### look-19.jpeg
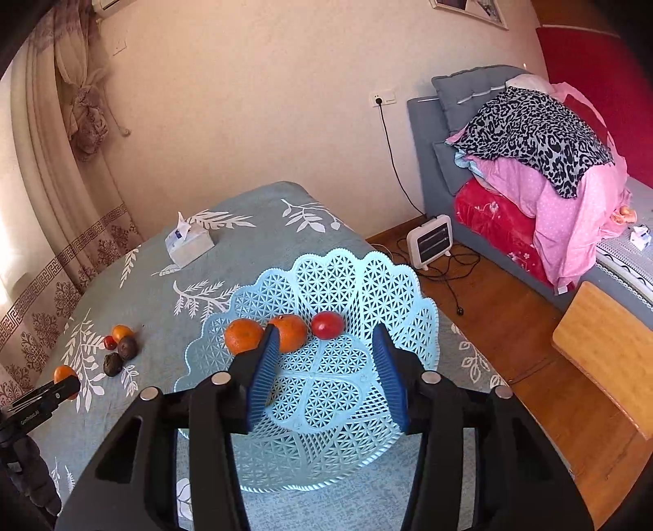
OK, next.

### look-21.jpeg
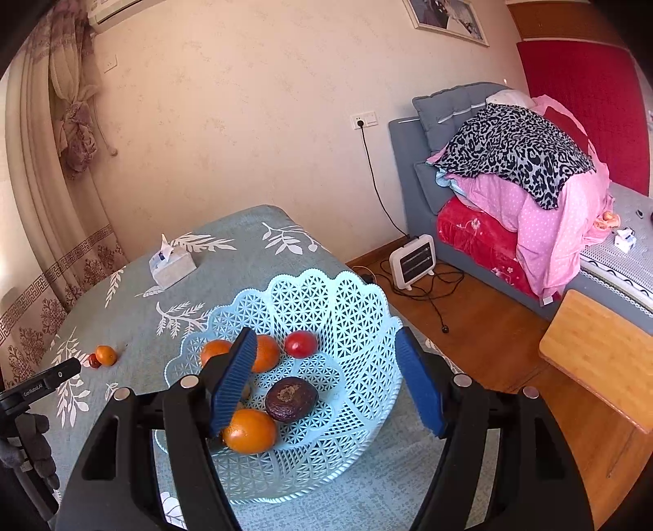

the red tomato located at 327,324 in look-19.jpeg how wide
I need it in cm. 3.1
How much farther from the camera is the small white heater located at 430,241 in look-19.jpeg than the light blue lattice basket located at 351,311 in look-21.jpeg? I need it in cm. 109.3
